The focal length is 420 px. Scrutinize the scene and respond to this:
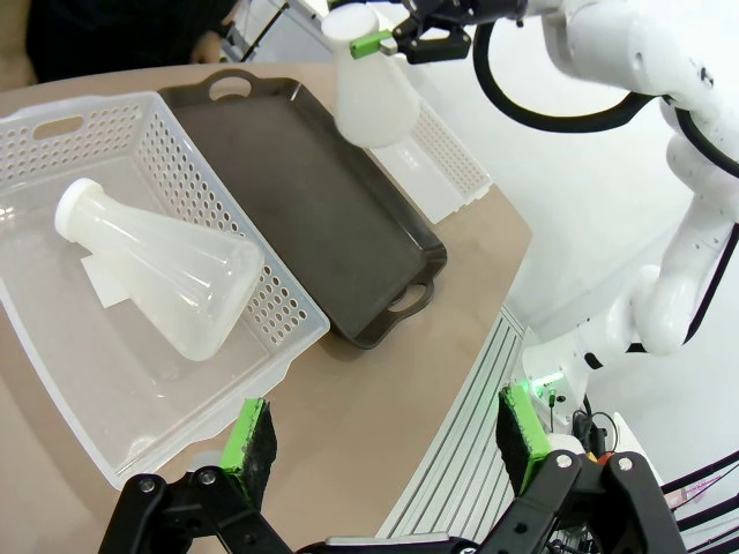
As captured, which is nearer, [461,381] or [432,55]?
[432,55]

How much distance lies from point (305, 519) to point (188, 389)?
0.474 feet

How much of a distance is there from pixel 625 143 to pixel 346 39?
4.701 feet

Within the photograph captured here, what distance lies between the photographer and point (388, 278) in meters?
0.541

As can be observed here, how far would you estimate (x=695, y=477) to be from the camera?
0.467 metres

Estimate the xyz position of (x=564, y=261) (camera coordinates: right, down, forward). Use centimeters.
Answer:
(81.5, -8.9, 161.9)

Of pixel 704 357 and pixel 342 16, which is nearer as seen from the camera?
pixel 342 16

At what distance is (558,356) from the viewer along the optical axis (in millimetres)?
877

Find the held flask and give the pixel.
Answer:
(370, 87)

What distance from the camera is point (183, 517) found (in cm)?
9.0

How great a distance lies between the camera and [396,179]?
704mm

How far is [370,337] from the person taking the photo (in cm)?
44.7

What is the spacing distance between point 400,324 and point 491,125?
1.324m

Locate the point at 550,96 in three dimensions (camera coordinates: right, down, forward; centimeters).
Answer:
(69.0, -71.0, 138.3)

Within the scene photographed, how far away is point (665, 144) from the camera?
1228mm

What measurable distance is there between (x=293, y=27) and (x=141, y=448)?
2050 mm

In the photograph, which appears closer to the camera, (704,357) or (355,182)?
(355,182)

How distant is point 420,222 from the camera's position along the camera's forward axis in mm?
625
